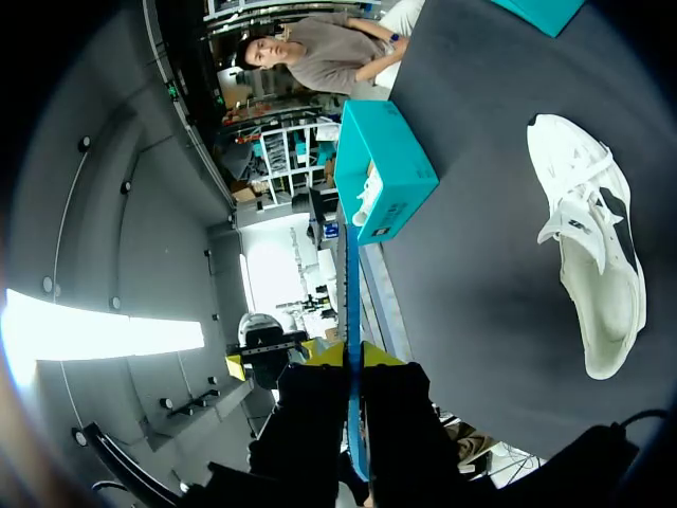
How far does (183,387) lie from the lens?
2189 millimetres

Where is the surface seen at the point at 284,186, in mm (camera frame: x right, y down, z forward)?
(-1606, -1663, 4652)

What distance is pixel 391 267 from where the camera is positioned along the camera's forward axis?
843 millimetres

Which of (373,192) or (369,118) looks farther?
(373,192)

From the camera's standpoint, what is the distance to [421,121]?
0.429 m

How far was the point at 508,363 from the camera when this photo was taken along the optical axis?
329 mm

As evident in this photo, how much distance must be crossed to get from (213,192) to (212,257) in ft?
5.565

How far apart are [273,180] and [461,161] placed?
4.534m

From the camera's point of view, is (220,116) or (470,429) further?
(220,116)

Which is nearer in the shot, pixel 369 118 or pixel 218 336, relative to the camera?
pixel 369 118

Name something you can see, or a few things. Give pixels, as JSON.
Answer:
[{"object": "insole", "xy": [350, 287]}]

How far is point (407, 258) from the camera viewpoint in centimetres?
70.0

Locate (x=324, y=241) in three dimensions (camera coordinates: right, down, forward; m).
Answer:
(-0.648, -0.390, 4.614)

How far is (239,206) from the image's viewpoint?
494.9 centimetres

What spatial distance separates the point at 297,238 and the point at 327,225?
3.302 metres

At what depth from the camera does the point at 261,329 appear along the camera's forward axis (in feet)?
1.098

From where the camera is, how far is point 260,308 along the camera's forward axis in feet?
14.977

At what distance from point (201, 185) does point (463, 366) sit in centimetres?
462.7
